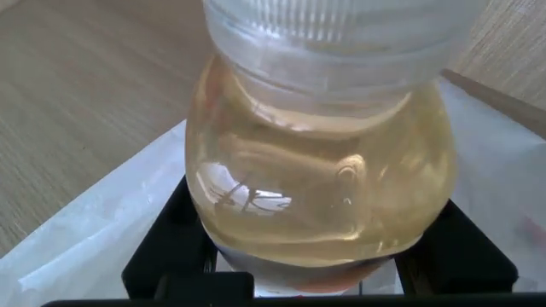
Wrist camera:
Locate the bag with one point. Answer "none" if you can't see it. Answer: (85, 243)
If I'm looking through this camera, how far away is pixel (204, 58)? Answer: 33.8 cm, roughly.
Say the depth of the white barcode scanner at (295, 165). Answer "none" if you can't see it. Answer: none
